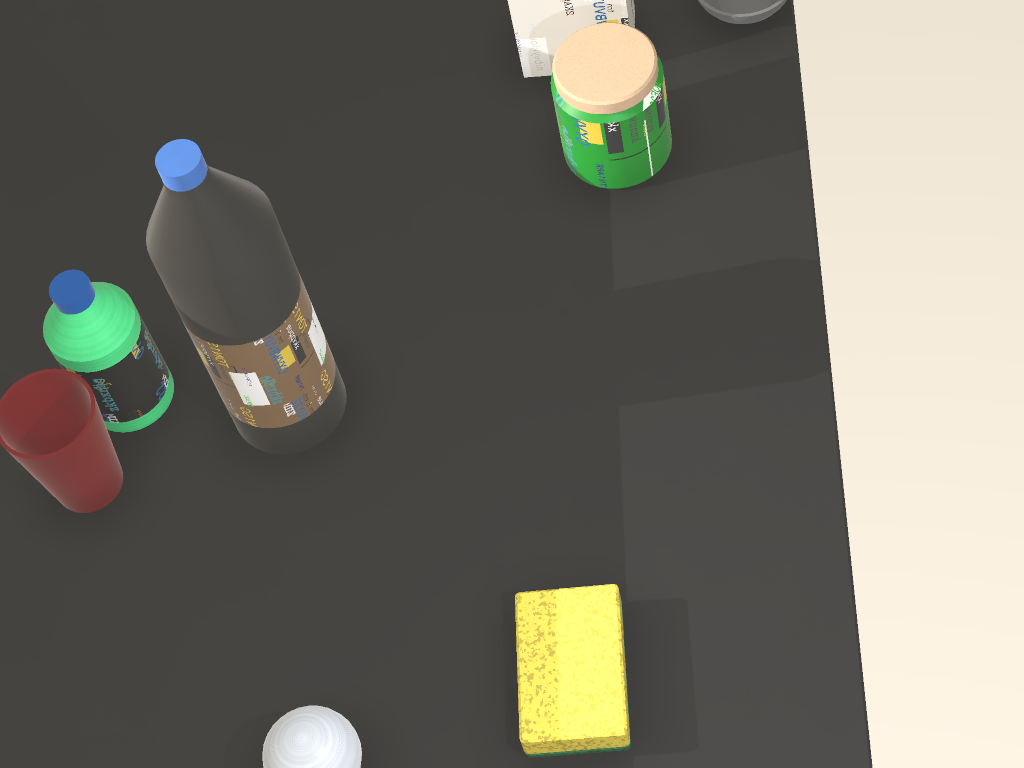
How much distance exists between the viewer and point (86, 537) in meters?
1.573

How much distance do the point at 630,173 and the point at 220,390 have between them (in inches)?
14.40

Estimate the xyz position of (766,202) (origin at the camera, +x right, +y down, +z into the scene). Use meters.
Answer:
(0.198, -0.141, 1.642)

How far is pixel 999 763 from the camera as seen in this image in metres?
2.155

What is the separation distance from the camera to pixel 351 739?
4.622 feet

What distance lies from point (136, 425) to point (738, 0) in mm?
603

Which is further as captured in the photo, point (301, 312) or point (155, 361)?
point (155, 361)

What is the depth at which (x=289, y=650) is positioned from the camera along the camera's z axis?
1502 millimetres

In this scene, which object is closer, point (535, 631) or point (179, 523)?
point (535, 631)

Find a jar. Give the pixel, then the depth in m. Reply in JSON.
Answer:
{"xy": [611, 105], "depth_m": 1.579}

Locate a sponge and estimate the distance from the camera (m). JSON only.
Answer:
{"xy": [572, 671], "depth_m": 1.430}

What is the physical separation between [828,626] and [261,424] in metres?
0.435

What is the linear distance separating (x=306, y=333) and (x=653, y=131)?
32.5 centimetres

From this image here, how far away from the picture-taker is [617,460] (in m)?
1.544

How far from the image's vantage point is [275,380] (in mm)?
1500

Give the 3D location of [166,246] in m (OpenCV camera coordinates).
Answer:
(-0.226, -0.090, 1.385)

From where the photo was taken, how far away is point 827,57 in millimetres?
2652

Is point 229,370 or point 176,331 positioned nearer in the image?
point 229,370

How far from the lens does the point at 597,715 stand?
4.630 feet
